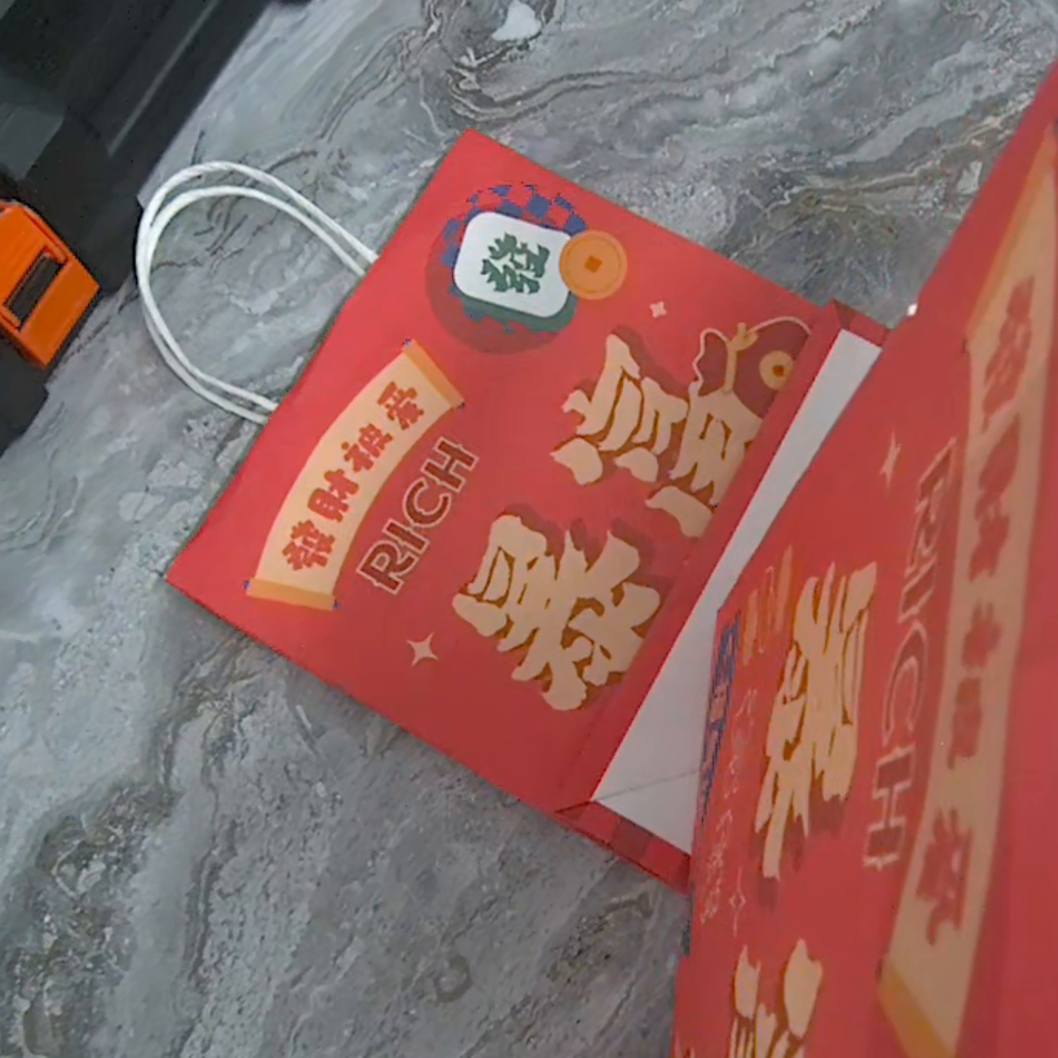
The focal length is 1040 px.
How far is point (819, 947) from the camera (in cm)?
12.9
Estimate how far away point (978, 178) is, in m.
0.42
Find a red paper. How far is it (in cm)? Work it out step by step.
Pixel: (480, 508)
Opposite edges: (419, 735), (691, 244)
Apparent size = √((691 - 419)² + (735 - 244)²) = 561 px
Real size ≈ 20.4 cm
Distance = focal length · real size / apparent size = 1040 · 20.4 / 561 = 37.8 cm
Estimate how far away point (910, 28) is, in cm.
43.6
